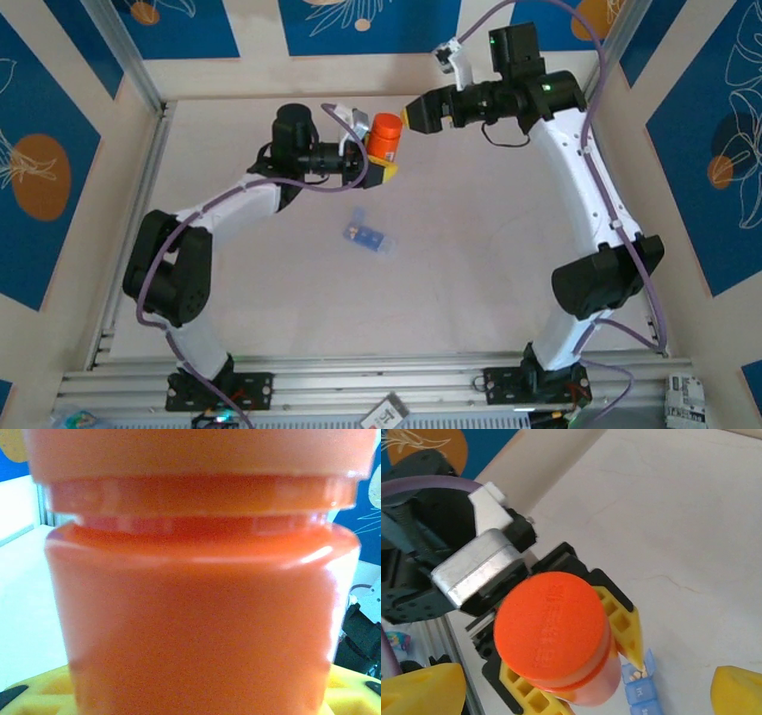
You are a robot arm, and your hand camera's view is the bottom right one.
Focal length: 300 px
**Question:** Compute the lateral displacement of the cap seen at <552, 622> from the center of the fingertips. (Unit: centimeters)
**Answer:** 1.5 cm left

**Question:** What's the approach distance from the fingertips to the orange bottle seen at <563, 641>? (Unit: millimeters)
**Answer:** 28 mm

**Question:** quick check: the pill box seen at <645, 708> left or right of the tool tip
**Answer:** right

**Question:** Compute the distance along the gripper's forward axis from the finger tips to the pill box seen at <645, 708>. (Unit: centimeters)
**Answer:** 20.4 cm

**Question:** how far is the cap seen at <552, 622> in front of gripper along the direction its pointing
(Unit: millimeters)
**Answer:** 35 mm

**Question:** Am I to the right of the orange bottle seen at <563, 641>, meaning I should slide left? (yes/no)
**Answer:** yes

